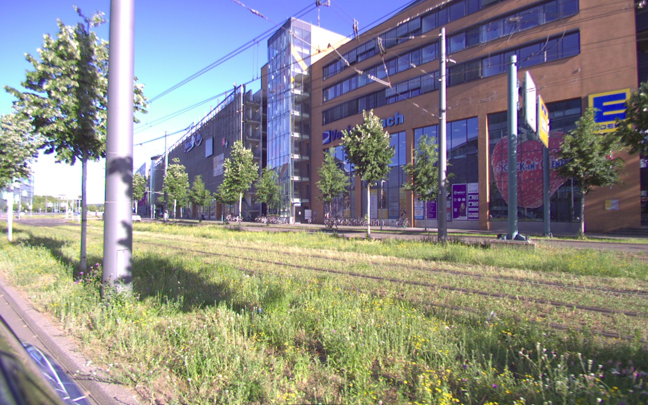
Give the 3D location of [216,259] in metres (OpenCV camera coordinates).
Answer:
(-3.67, 2.02, 12.03)

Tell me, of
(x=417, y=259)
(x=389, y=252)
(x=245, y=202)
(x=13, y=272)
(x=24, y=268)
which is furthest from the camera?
(x=245, y=202)

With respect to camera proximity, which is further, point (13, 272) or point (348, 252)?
point (348, 252)

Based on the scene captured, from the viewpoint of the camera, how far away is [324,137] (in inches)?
1865

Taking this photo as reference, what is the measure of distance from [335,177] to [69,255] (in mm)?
25337

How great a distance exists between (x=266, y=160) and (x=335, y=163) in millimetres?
32175

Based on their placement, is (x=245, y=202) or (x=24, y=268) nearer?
(x=24, y=268)

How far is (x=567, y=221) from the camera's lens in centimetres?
2683

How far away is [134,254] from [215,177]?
6075 centimetres

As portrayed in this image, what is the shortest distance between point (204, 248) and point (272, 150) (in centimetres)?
3982

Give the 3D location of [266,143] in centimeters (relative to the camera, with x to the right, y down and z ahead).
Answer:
(-992, -1062, 6385)

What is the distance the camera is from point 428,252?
12.4 m

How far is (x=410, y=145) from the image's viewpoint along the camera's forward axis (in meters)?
36.3

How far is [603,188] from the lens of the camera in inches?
989

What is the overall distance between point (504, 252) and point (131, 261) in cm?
1235

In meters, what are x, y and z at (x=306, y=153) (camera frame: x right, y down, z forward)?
(-1.88, -7.15, 51.55)

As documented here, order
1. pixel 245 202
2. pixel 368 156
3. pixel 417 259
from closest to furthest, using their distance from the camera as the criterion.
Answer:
pixel 417 259
pixel 368 156
pixel 245 202

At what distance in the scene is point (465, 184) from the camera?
32.2 metres

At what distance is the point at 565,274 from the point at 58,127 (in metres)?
12.1

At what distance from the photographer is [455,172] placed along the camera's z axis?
1301 inches

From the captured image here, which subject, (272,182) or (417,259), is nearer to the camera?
(417,259)

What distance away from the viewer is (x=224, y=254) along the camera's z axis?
530 inches

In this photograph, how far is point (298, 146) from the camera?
53718mm
